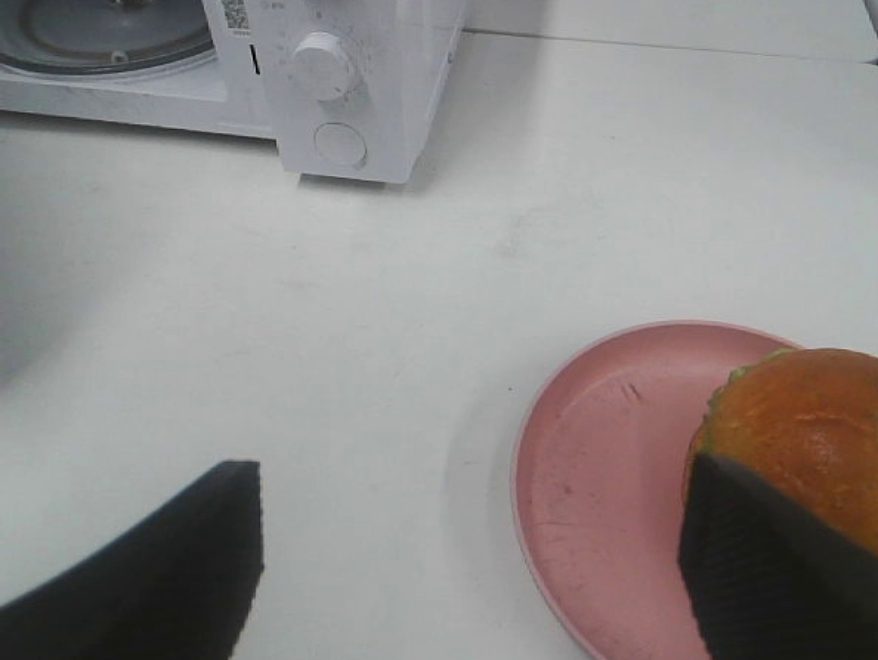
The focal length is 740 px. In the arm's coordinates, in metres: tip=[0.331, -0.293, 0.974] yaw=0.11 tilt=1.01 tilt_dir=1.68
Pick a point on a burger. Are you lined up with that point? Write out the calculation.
Burger: pixel (843, 438)
Going straight down, the gripper lands: below the picture
Offset right in the picture ≈ 0.143 m
Offset up in the picture ≈ 0.084 m
Picture right, in the arm's axes = (cos(yaw), sin(yaw)) = (cos(0.11), sin(0.11)) = (0.994, 0.110)
Picture up, in the arm's axes = (-sin(yaw), cos(yaw)) = (-0.110, 0.994)
Move = offset right × picture right + offset up × picture up = 0.143 × (0.994, 0.110) + 0.084 × (-0.110, 0.994) = (0.133, 0.099) m
New position = tip + move = (0.331, -0.293) + (0.133, 0.099) = (0.464, -0.194) m
Length of the move = √(0.133² + 0.099²) = 0.166 m
Lined up (within 0.02 m)? 0.166 ≥ 0.02, so no
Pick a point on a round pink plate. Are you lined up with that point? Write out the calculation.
Round pink plate: pixel (606, 497)
Going straight down, the gripper lands: below the picture
Offset right in the picture ≈ 0.075 m
Offset up in the picture ≈ 0.106 m
Picture right, in the arm's axes = (cos(yaw), sin(yaw)) = (cos(0.11), sin(0.11)) = (0.994, 0.110)
Picture up, in the arm's axes = (-sin(yaw), cos(yaw)) = (-0.110, 0.994)
Move = offset right × picture right + offset up × picture up = 0.075 × (0.994, 0.110) + 0.106 × (-0.110, 0.994) = (0.063, 0.114) m
New position = tip + move = (0.331, -0.293) + (0.063, 0.114) = (0.394, -0.179) m
Length of the move = √(0.063² + 0.114²) = 0.130 m
Lined up (within 0.02 m)? 0.130 ≥ 0.02, so no
